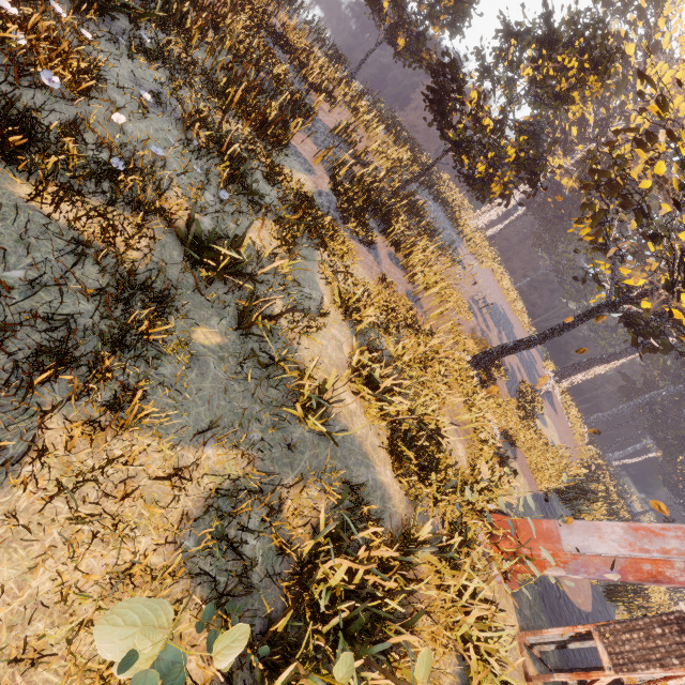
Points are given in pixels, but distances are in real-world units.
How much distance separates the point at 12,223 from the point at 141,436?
3.44 metres

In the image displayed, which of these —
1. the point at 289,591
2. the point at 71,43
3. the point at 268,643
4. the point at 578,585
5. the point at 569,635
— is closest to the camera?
the point at 268,643

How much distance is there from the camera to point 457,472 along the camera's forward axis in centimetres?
1088

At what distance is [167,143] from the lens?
26.1ft

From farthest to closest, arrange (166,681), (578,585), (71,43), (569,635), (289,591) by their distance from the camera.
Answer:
(578,585)
(569,635)
(71,43)
(289,591)
(166,681)

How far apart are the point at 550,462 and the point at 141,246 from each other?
23.9 m

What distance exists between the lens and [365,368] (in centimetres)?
873

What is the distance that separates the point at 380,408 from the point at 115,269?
21.1 ft

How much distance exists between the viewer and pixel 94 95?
6.69 m

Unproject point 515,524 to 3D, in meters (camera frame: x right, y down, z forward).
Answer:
(5.69, 6.01, 11.27)

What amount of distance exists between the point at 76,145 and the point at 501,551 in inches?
547

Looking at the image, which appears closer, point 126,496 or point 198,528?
point 126,496

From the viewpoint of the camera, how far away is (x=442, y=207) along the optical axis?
34.3 meters

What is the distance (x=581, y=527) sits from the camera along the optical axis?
1061cm

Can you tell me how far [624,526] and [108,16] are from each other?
19.9 m

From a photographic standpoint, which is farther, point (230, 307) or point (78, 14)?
point (78, 14)

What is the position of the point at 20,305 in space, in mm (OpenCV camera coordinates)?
(-4050, -465, 4312)

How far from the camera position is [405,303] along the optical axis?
586 inches

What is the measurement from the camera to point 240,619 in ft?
13.4

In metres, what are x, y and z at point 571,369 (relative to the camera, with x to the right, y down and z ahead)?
(26.04, 3.11, 39.03)

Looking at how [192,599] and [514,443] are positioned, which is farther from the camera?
[514,443]

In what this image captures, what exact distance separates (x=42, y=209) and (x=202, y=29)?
12353 millimetres

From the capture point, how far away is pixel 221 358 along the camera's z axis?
19.9 ft
